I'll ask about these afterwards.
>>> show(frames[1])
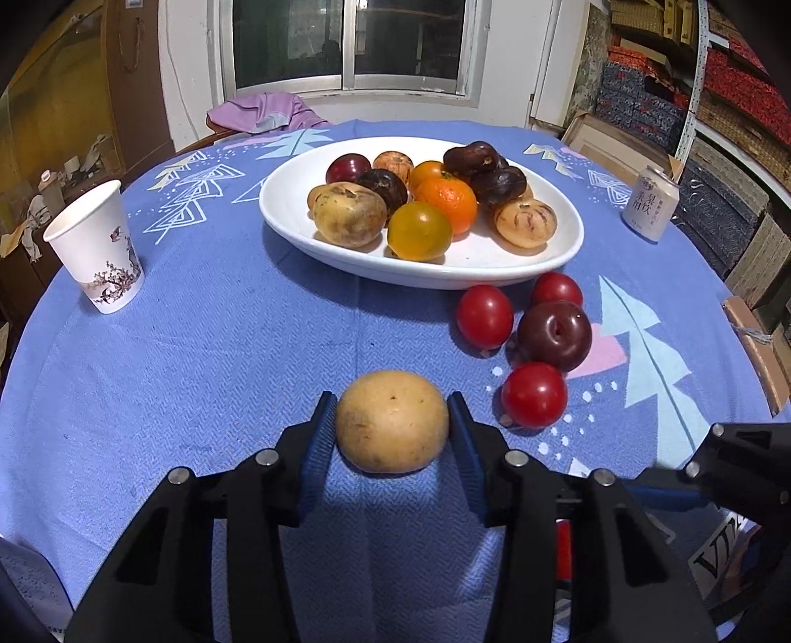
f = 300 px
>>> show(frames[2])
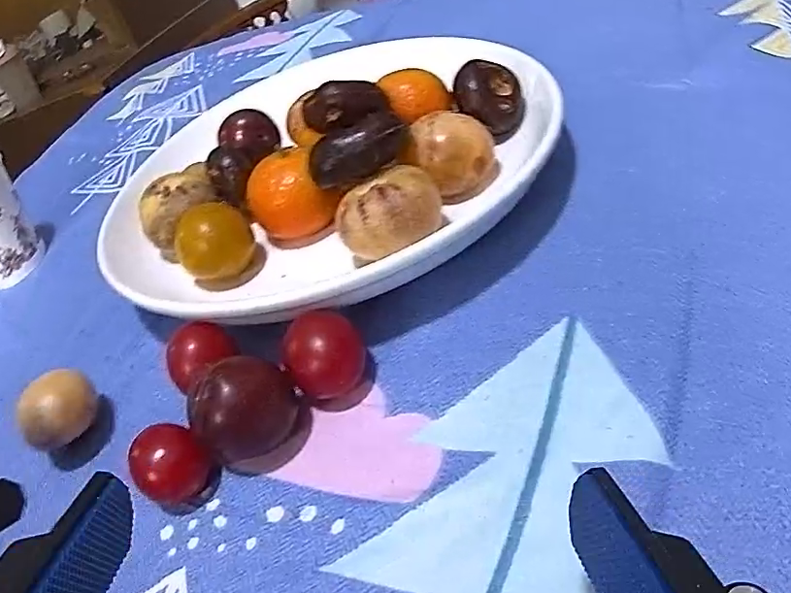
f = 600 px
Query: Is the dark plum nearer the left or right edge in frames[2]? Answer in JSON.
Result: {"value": "left"}
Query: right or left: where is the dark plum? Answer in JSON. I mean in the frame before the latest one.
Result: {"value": "right"}
